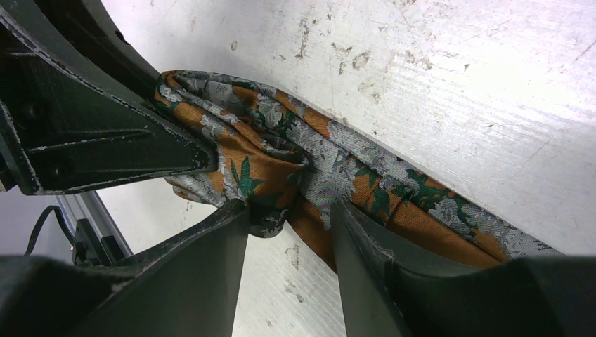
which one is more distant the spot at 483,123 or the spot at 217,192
the spot at 217,192

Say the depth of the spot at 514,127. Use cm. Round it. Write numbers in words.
eleven centimetres

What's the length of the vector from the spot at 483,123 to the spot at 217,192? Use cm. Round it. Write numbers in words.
twelve centimetres

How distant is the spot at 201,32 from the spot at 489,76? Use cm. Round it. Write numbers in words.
twenty centimetres

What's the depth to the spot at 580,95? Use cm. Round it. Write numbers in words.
ten centimetres

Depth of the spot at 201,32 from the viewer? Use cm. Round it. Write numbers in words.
twenty-three centimetres

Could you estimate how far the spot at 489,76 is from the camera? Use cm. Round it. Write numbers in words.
eleven centimetres

